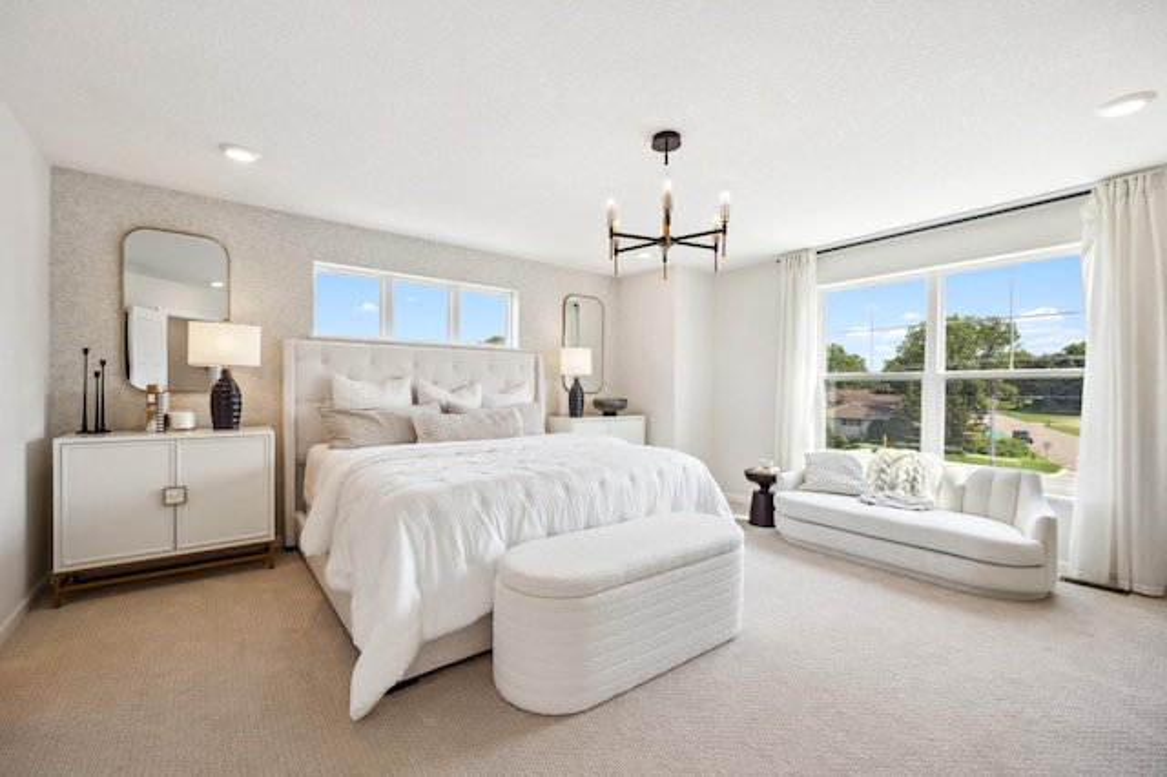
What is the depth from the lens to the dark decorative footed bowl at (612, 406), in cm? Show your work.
Edge pixels: (592, 404), (627, 404)
Physical span across the view: about 37.4 cm
Span in the image = 627 - 592 = 35 px
Focal length: about 510 px
Distance from the camera = focal length * physical span / span in the image = 510 * 37.4 / 35 = 545.0 cm
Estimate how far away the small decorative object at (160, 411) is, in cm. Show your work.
Edge pixels: (163, 390), (156, 432)
Physical span across the view: about 26.8 cm
Span in the image = sqrt((163 - 156)^2 + (432 - 390)^2) = 43 px
Distance from the camera = focal length * physical span / span in the image = 510 * 26.8 / 43 = 317.9 cm
